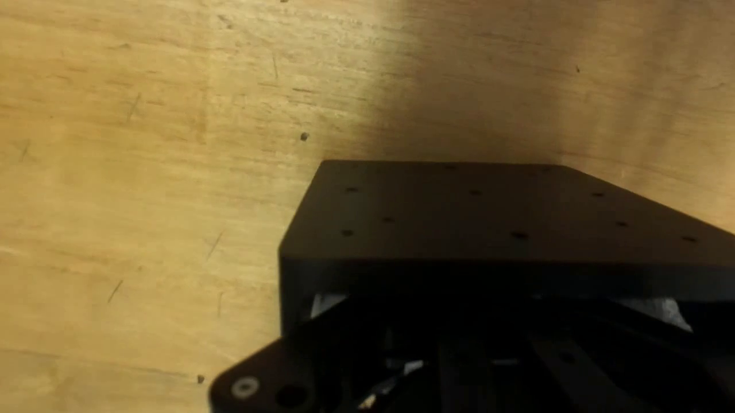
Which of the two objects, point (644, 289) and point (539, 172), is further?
point (539, 172)

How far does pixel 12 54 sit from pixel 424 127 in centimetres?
21.6

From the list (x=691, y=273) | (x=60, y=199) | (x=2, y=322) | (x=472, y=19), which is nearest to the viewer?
(x=691, y=273)

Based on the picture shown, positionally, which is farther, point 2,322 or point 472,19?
point 2,322

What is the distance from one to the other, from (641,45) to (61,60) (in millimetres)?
301

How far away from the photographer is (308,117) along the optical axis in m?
0.23

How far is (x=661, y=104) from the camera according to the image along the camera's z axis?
229 mm

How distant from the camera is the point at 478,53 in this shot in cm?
22.0

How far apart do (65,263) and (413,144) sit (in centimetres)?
21.5

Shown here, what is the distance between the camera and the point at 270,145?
0.759 ft

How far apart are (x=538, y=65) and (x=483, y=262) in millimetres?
160

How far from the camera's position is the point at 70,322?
259mm

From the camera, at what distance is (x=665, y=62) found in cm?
22.3

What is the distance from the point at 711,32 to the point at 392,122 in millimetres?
171

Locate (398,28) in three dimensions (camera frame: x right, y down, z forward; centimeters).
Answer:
(1.5, -9.3, 21.6)

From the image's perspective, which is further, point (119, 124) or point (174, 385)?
point (174, 385)

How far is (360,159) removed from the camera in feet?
0.77

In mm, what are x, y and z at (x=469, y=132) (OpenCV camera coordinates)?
(55, -42, 231)

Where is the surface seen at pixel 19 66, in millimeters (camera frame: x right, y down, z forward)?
(-181, -74, 218)

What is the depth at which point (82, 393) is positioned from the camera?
0.27 metres

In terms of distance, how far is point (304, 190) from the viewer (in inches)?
9.40

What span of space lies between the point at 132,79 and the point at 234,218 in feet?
0.29

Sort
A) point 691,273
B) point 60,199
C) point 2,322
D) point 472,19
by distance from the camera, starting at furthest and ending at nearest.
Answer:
point 2,322
point 60,199
point 472,19
point 691,273
